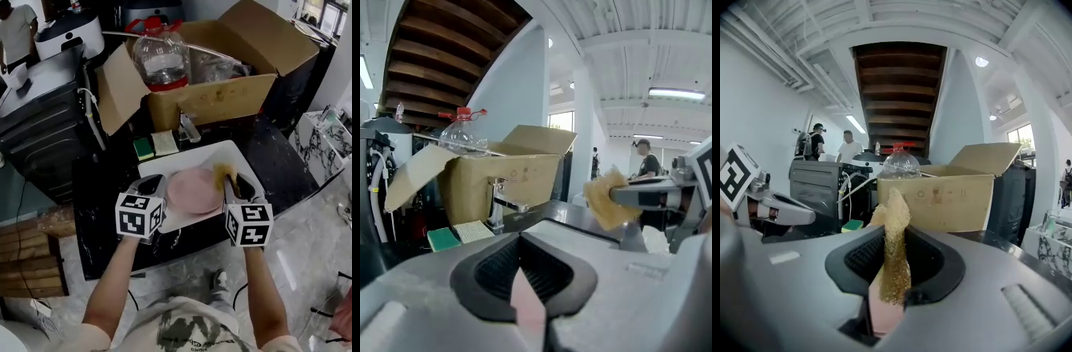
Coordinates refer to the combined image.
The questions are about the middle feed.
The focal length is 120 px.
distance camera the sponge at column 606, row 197 ~0.198 metres
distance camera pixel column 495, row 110 ~1.253 metres
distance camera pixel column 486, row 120 ~1.357 metres
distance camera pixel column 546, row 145 ~0.790 metres
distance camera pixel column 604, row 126 ~3.676 metres
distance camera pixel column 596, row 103 ~2.417 metres
